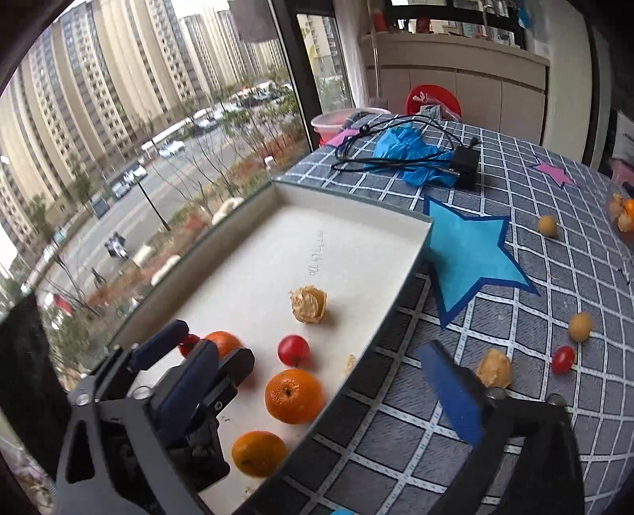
> Is point column 306, row 138 less than 0.9m from the camera?
No.
> Work out how far point column 307, row 117 is from the camera's viewpoint. Give it in metres.
1.129
> Identify the one closer to the camera: point column 242, row 451 or point column 230, row 414.
point column 242, row 451
> I'd like to know the distance between point column 242, row 451 and point column 404, row 406. Give it in metres.
0.107
> Distance from camera to point column 166, row 351: does it exceed 0.07m?
Yes.
